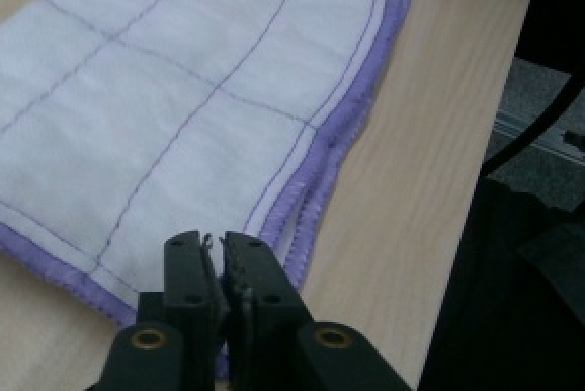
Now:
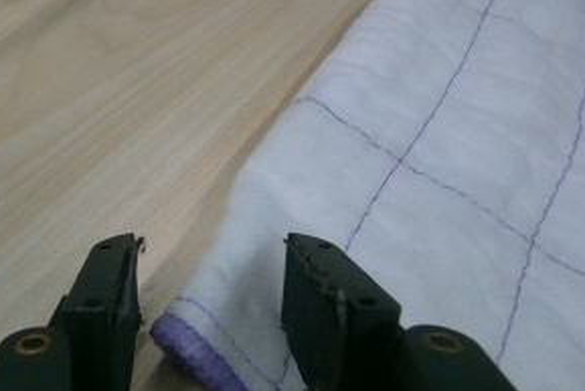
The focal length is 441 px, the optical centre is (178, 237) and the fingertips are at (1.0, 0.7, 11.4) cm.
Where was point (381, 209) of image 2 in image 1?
[86, 69]
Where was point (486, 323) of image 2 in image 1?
[152, 135]
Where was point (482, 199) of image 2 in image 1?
[176, 57]
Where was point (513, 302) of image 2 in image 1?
[182, 122]
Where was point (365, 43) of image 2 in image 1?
out of view
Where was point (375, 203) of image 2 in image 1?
[81, 65]
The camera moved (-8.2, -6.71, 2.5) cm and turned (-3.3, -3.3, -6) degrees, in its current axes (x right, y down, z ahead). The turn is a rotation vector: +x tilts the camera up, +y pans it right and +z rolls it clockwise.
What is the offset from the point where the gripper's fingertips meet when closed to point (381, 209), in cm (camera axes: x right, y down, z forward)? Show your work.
Match in image 1: (86, 69)
Lens distortion: small
Without the rotation = (86, 69) rotated by (3.3, 3.3, 6) degrees = (130, 33)
Shift in x = 130 - 381 = -251 px
Pixels from centre = 130 - 178 = -48 px
Depth = (focal length * move right - pixels from centre * move ahead) / shift = (441 * (-8.2) - (-48) * 2.5) / (-251) = (-3616.2 - (-120)) / (-251) = -3496.2 / (-251) = 13.9 cm
Right of the camera = (x - centre x) * depth / focal length = (381 - 178) * 13.9 / 441 = 6.4 cm
Down from the camera = (y - centre y) * depth / focal length = (209 - 237) * 13.9 / 441 = -0.9 cm
From the fingertips = (right, down, depth) - fingertips = (6.4, -0.9, 13.9) - (1.0, 0.7, 11.4) = (5.4, -1.6, 2.5) cm
Is that point where the fingertips would close? no
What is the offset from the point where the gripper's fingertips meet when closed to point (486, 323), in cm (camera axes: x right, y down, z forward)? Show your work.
Match in image 1: (152, 135)
Lens distortion: small
Without the rotation = (152, 135) rotated by (3.3, 3.3, 6) degrees = (189, 107)
Shift in x = 189 - 486 = -297 px
Pixels from centre = 189 - 178 = 11 px
Depth = (focal length * move right - pixels from centre * move ahead) / shift = (441 * (-8.2) - 11 * 2.5) / (-297) = (-3616.2 - 27.5) / (-297) = -3643.7 / (-297) = 12.3 cm
Right of the camera = (x - centre x) * depth / focal length = (486 - 178) * 12.3 / 441 = 8.6 cm
Down from the camera = (y - centre y) * depth / focal length = (323 - 237) * 12.3 / 441 = 2.4 cm
From the fingertips = (right, down, depth) - fingertips = (8.6, 2.4, 12.3) - (1.0, 0.7, 11.4) = (7.6, 1.7, 0.9) cm
Is that point where the fingertips would close? no
